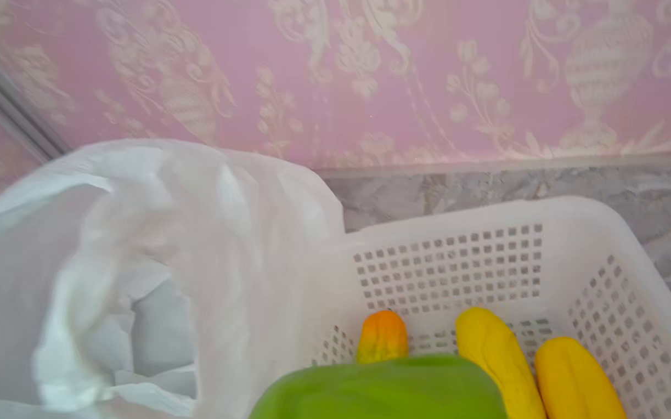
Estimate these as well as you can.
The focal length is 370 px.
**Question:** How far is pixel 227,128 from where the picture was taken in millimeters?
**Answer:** 608 millimeters

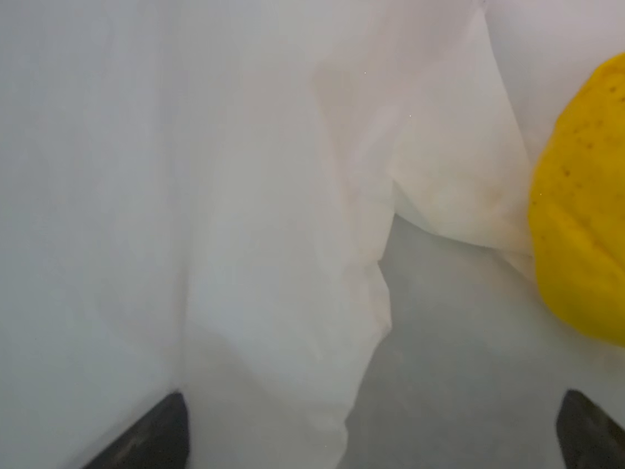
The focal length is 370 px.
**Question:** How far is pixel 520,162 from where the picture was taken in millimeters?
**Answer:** 126 millimeters

